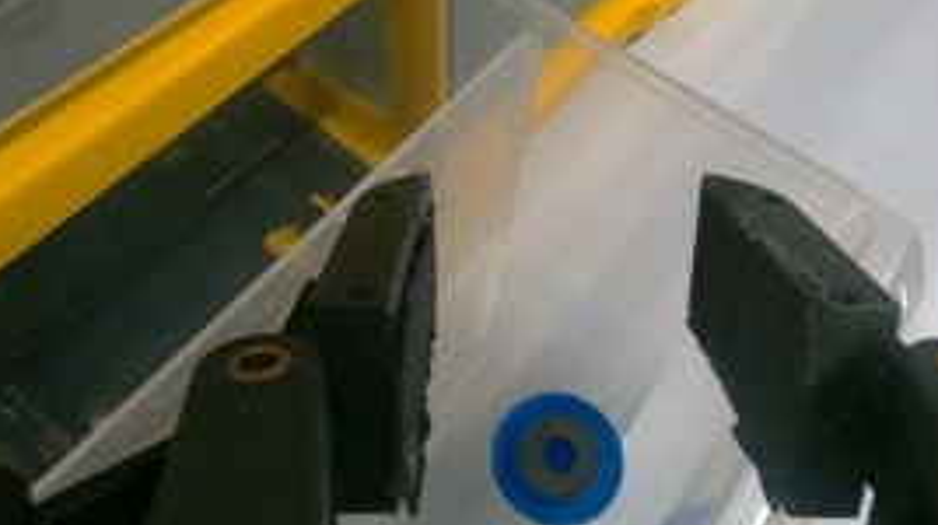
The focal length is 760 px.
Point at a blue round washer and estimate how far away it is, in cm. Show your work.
Pixel: (558, 477)
Endpoints: (491, 460), (621, 460)
Size in pixels = 621 − 491 = 130 px
Real size ≈ 2.9 cm
Distance from the camera = focal length × real size ÷ size in pixels = 760 × 2.9 ÷ 130 = 17.0 cm
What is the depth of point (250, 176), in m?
0.232
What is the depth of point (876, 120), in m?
0.273
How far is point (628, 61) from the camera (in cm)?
13.5
